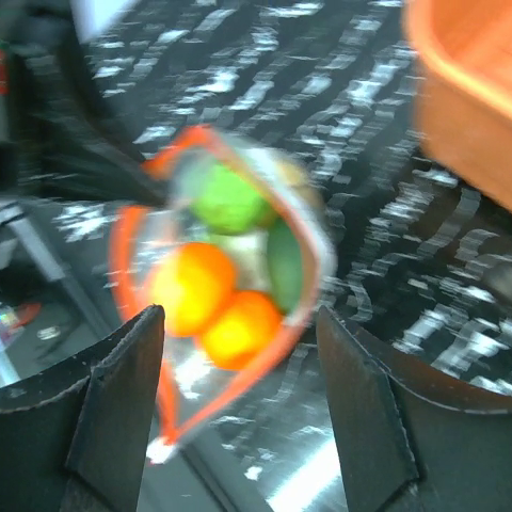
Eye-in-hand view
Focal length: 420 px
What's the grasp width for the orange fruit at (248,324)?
Around 4.3 cm.
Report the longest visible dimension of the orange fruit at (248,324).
Around 6.8 cm.
